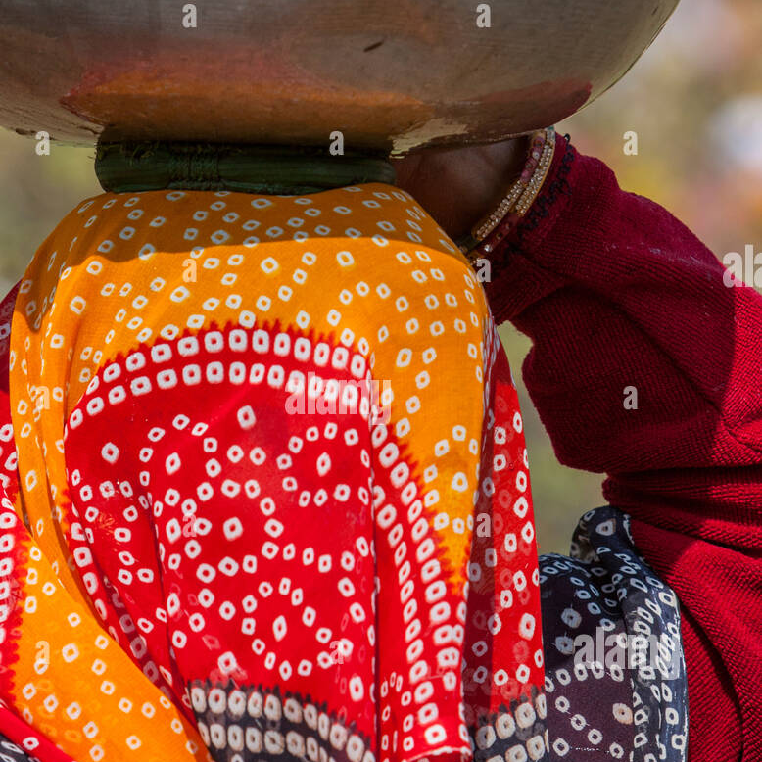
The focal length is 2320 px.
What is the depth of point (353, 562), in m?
0.817
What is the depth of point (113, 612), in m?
0.853
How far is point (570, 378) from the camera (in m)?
0.999
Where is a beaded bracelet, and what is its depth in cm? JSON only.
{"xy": [513, 199], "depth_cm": 96.2}
